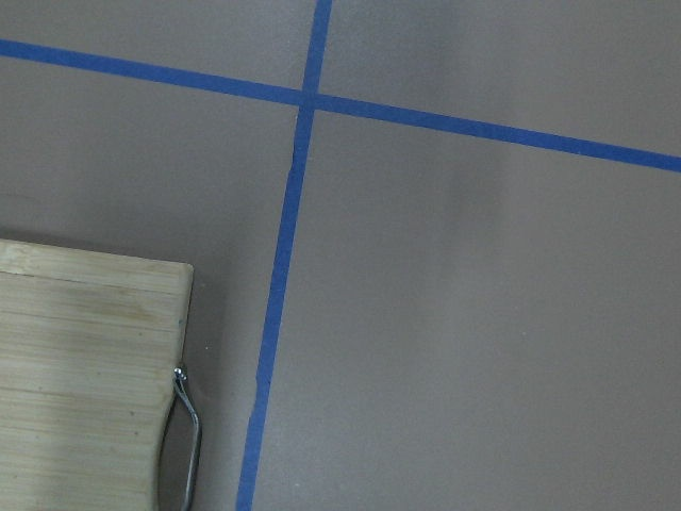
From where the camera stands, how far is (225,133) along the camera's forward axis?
12.58 inches

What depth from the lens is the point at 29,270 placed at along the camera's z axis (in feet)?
0.960

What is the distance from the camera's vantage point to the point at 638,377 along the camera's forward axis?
1.115 feet

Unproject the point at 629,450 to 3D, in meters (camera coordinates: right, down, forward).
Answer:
(0.199, 0.136, 0.339)

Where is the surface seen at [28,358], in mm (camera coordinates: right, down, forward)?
(-187, 62, 292)

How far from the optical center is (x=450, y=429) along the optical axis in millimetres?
329

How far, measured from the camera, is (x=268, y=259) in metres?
0.321

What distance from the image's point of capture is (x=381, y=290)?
0.327 meters

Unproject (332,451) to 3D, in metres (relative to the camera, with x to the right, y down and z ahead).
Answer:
(-0.006, 0.130, 0.322)

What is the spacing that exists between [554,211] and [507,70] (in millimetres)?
101

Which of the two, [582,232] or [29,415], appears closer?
[29,415]

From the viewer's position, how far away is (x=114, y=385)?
0.295m

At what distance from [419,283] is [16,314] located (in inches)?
9.80

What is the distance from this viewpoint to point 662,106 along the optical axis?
34.4 cm

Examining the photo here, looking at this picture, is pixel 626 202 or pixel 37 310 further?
pixel 626 202

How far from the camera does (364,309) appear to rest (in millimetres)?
325

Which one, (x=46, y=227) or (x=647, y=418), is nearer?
(x=46, y=227)

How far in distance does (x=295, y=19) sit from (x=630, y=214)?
264 millimetres

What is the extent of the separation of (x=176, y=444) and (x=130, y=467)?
0.095 ft

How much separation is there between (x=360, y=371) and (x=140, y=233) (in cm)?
16.7

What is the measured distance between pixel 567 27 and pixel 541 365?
0.768 feet
